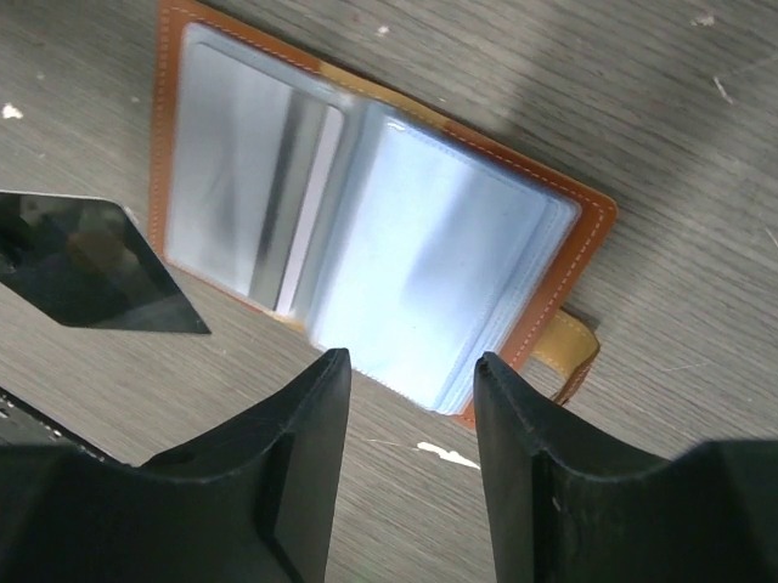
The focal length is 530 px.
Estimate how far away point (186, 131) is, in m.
0.181
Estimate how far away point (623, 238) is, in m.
0.162
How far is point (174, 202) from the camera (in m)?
0.197
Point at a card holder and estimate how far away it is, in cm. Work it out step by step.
Pixel: (344, 209)
Edge pixels: (153, 122), (598, 343)
Span in pixels = √((598 − 153)² + (343 − 122)²) = 497 px
True span ≈ 17.5 cm
Distance = focal length × true span ÷ span in pixels = 530 × 17.5 ÷ 497 = 18.7 cm
